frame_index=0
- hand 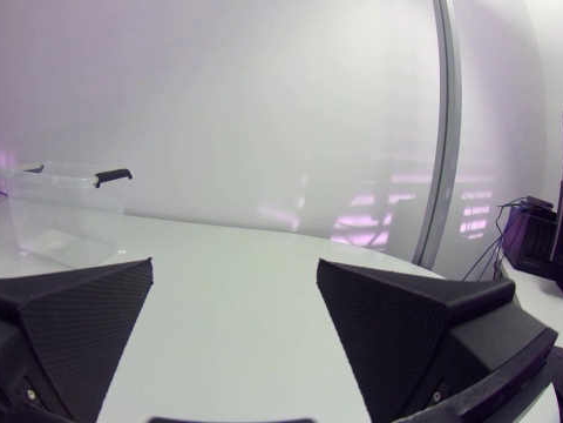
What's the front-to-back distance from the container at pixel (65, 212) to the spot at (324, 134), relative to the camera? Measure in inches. 17.3 inches
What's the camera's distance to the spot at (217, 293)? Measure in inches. 17.1 inches
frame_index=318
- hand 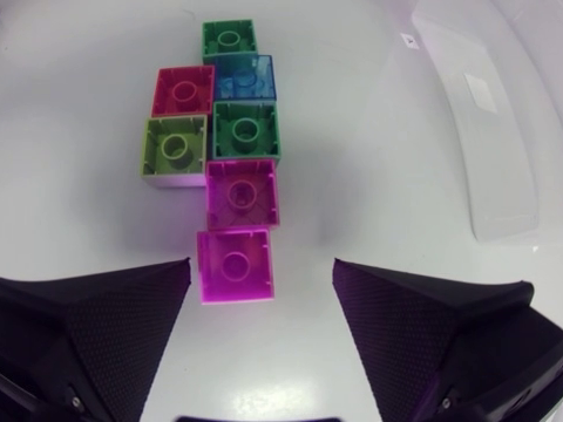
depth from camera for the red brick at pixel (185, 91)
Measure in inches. 4.9 inches
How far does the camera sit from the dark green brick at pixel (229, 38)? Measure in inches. 5.3 inches
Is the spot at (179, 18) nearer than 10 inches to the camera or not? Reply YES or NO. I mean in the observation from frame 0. NO
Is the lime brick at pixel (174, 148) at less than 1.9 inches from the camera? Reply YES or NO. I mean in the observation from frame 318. NO
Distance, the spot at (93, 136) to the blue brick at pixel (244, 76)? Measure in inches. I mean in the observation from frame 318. 4.0 inches
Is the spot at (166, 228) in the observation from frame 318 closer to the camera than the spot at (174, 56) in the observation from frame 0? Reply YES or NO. YES
